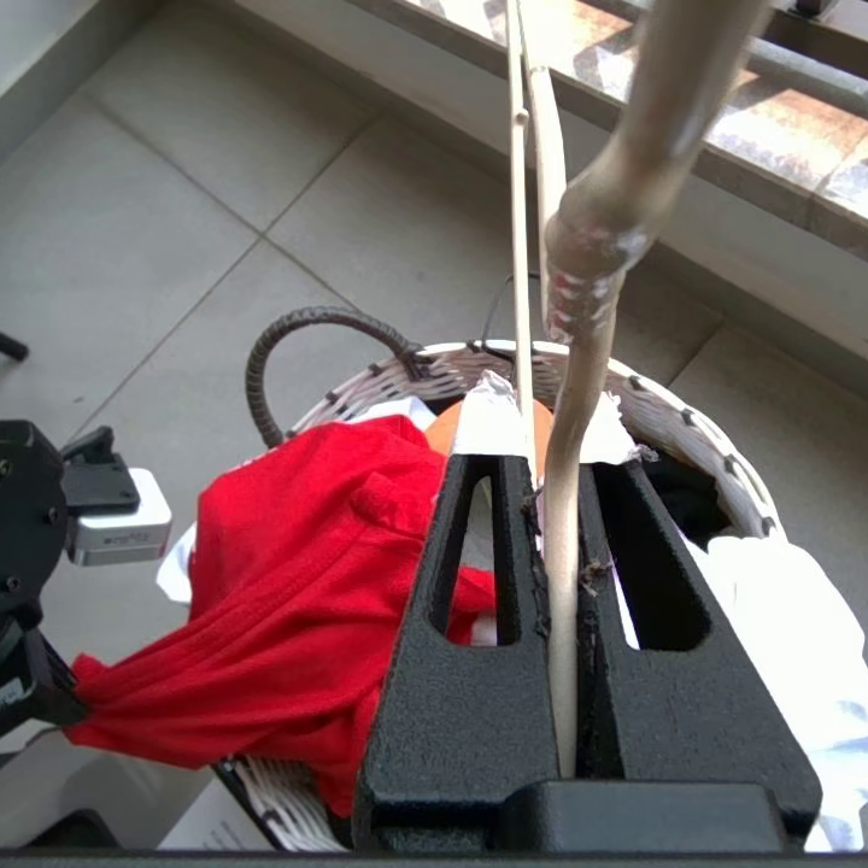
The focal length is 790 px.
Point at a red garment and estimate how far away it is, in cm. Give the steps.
Pixel: (254, 682)
Opposite edges: (205, 764), (296, 437)
Span in the image = √((296 - 205)² + (764 - 437)²) = 339 px
Physical span ≈ 17.8 cm
Depth = focal length × physical span / span in the image = 790 × 17.8 / 339 = 41.5 cm
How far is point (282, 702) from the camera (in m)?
0.388
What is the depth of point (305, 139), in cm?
112.2
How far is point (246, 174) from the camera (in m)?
1.137
